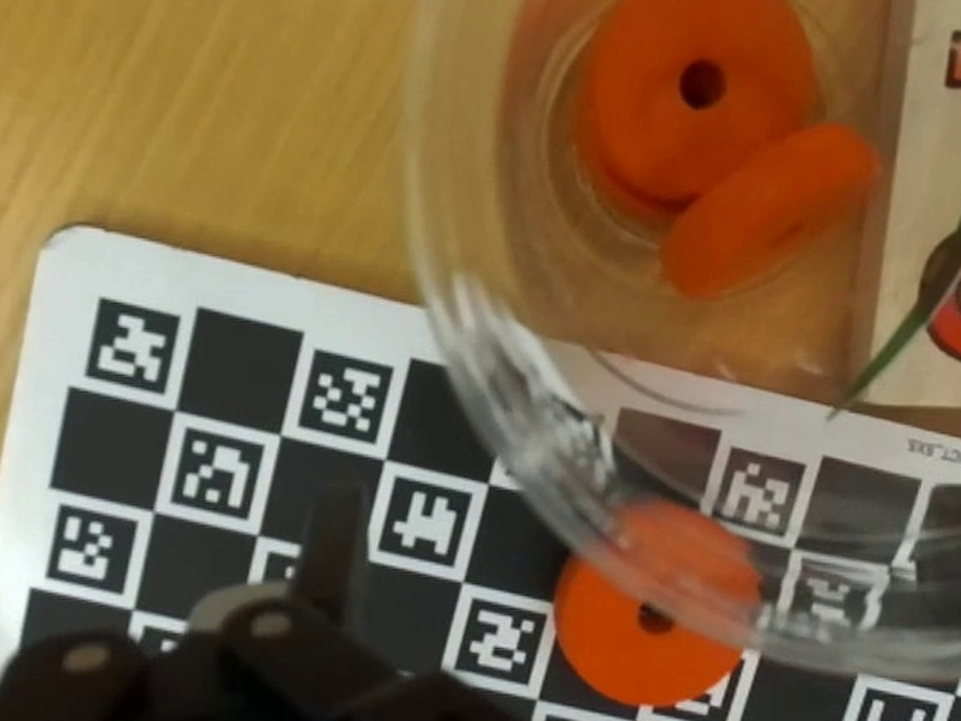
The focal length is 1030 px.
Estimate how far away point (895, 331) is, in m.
0.185
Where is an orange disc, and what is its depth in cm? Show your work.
Location: (703, 92)
Edges: (596, 137), (790, 7)
Size in the image = sqrt((790 - 596)^2 + (137 - 7)^2) = 234 px
Physical size ≈ 3.6 cm
Distance = focal length * physical size / size in the image = 1030 * 3.6 / 234 = 15.8 cm
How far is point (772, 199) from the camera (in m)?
0.159
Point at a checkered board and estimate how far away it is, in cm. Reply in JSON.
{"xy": [233, 383], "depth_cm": 19.0}
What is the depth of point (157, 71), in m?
0.185
